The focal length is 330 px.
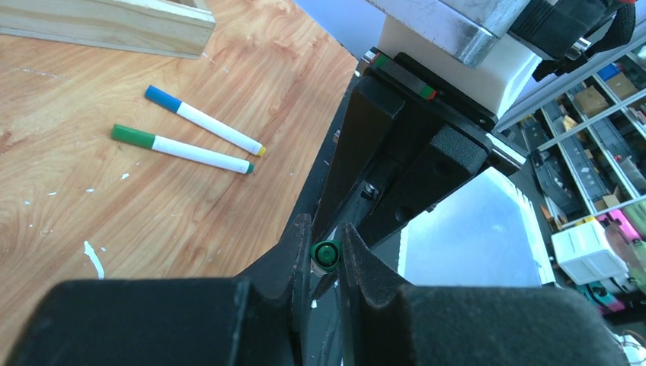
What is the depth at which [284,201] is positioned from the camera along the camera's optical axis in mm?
343

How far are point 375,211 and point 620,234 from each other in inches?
170.97

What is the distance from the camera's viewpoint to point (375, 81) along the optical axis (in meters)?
0.133

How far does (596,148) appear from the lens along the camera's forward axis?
431.7 centimetres

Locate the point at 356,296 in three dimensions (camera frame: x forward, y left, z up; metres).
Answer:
(0.067, -0.006, -0.023)

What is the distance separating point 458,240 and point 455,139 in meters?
0.449

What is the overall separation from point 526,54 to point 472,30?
0.038 m

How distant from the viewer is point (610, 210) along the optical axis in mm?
3507

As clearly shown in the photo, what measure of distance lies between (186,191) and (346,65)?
419 millimetres

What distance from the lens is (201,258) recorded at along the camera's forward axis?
260 millimetres

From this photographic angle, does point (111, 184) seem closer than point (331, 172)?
No

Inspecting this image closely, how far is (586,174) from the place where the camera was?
415.2cm

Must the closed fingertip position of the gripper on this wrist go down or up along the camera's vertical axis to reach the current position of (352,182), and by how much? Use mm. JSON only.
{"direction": "up", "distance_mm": 20}

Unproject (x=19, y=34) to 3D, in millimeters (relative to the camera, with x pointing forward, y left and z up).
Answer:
(255, 242, 119)

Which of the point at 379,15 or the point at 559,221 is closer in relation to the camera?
the point at 379,15

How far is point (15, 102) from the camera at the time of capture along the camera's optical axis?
0.759 feet

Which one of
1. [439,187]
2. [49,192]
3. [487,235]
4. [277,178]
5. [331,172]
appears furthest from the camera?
[487,235]

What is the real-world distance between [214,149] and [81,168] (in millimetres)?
111

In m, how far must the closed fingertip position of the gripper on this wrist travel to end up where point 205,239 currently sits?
0.159

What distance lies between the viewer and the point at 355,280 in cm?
8.0

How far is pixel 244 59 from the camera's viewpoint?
41.8 cm

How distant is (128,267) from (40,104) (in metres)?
0.139

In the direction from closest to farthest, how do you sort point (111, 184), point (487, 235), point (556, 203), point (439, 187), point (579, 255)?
point (439, 187)
point (111, 184)
point (487, 235)
point (579, 255)
point (556, 203)

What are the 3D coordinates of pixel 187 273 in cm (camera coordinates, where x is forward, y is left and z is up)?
(24.7, 10.7, -6.6)

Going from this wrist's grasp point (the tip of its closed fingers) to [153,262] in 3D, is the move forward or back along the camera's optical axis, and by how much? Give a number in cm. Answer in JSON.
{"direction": "forward", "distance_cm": 8.7}

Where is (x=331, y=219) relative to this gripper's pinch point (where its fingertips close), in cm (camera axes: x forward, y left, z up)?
(2.1, -0.2, 0.1)

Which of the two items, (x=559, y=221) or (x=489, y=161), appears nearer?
(x=489, y=161)
